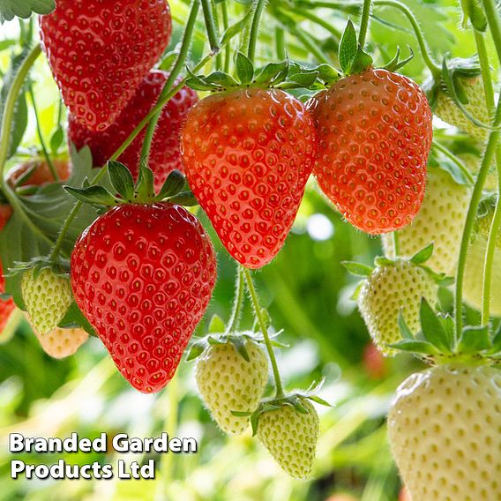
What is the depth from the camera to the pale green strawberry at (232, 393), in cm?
34.0
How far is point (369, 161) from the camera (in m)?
0.28
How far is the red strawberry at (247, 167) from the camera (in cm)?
27.1
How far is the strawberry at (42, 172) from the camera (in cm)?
41.6
